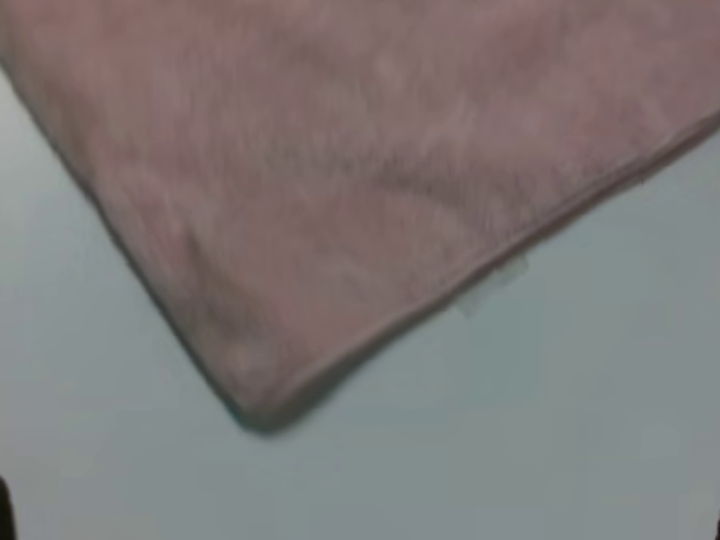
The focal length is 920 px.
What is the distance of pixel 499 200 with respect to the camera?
1.310 feet

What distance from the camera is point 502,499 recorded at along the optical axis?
1.263ft

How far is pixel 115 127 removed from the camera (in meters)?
0.358

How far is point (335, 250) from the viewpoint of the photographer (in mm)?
369

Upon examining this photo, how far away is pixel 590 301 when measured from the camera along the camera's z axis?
419 millimetres

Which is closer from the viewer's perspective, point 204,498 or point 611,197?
point 204,498

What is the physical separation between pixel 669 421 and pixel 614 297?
0.202 ft

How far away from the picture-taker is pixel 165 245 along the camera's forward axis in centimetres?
35.1

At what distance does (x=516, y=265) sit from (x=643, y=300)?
0.215 feet

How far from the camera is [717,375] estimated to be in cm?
43.7

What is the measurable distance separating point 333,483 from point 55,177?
16.0cm

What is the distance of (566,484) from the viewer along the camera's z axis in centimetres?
39.7

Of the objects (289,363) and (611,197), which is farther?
(611,197)

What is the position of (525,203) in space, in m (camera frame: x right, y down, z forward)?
(0.072, -0.029, 0.402)

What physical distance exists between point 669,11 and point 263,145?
0.226 meters

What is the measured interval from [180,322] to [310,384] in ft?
0.186

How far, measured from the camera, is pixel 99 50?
0.362 m

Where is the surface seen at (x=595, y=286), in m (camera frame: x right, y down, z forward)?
(0.107, 0.008, 0.421)

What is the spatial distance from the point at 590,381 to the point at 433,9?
0.591ft

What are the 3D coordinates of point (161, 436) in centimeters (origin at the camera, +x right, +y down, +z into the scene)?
(-7.4, 6.2, 34.2)
